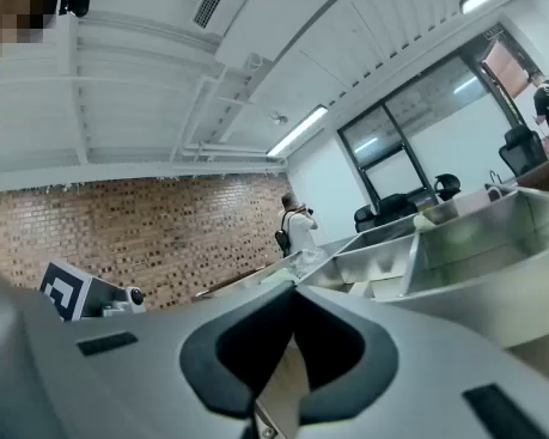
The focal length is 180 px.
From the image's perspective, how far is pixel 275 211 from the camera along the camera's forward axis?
3297 mm

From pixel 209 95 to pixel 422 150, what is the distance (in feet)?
9.490

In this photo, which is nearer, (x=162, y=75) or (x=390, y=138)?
(x=162, y=75)

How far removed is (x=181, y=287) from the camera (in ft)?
6.764

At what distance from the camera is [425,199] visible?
2.189 metres

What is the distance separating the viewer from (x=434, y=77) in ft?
4.956

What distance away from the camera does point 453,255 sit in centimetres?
23.4

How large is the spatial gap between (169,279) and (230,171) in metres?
1.825

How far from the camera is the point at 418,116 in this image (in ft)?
6.289

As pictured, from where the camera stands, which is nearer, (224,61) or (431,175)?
(224,61)

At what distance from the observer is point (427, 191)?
2.137 meters

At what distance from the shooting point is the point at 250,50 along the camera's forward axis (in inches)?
39.96

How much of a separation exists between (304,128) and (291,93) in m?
0.517

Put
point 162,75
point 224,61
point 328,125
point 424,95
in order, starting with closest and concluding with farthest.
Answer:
point 224,61
point 162,75
point 424,95
point 328,125

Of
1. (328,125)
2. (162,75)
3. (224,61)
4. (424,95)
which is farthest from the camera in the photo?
(328,125)

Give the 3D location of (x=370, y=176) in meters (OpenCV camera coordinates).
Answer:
(1.665, -0.721, 2.795)

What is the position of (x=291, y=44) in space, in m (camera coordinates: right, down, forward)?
(0.118, -1.545, 1.150)

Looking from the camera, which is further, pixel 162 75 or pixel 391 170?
pixel 391 170

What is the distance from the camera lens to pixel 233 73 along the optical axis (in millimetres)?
1496

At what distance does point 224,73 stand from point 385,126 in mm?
2548

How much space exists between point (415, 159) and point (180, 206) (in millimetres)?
3468

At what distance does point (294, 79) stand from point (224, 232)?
7.520ft

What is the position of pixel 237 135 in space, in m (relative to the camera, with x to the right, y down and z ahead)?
(-0.616, -1.327, 2.663)
